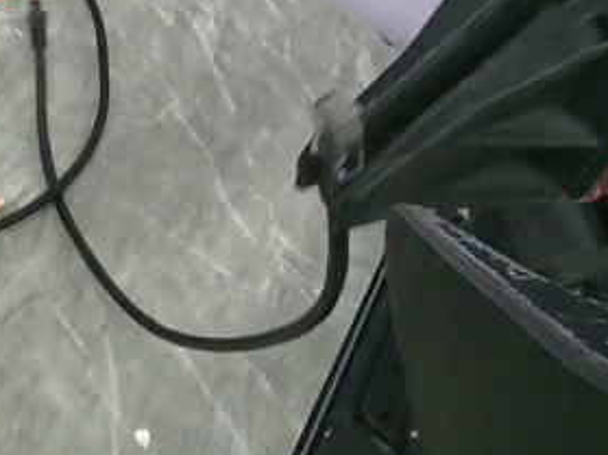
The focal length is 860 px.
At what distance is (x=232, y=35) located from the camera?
2.070ft

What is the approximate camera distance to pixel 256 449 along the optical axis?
1.528ft

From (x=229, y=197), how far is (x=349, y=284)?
0.095 metres

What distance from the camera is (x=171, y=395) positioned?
45.4 centimetres

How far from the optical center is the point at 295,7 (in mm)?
692

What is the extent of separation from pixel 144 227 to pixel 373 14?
37.0 cm

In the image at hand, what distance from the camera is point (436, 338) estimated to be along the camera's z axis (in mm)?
127

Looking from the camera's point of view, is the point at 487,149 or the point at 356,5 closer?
the point at 487,149

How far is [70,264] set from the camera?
45.9 centimetres

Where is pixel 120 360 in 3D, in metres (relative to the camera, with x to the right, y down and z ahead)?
(-0.096, 0.069, 0.448)

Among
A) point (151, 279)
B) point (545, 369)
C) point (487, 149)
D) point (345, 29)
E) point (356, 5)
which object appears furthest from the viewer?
point (356, 5)

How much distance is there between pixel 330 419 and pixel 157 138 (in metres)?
0.198

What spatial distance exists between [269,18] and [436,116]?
465mm

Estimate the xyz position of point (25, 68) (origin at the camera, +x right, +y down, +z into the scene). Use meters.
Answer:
(-0.173, -0.098, 0.508)

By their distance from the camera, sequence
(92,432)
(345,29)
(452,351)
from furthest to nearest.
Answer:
(345,29), (92,432), (452,351)

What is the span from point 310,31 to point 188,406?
34.7cm

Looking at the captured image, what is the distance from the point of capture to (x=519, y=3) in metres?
0.226

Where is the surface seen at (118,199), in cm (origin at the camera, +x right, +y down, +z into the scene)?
(-11.0, -1.6, 49.8)

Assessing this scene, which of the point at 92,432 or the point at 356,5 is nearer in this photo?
the point at 92,432

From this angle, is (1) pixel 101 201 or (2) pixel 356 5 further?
(2) pixel 356 5

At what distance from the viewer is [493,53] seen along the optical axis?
23.0 cm

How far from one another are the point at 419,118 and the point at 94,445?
26.7 cm

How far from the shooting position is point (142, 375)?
17.72 inches
